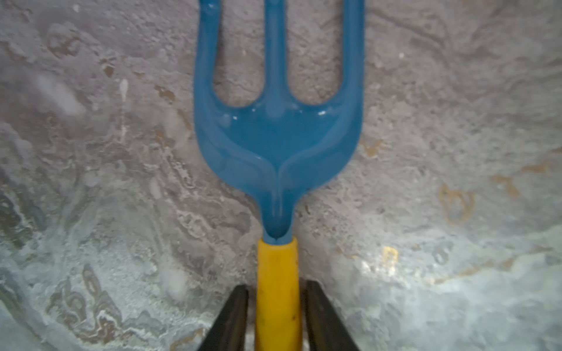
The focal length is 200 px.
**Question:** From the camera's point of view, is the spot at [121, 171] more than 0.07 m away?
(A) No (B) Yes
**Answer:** B

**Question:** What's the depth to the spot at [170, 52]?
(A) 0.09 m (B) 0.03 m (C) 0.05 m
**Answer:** A

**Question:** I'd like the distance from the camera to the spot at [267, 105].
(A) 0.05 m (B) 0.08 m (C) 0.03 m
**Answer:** B

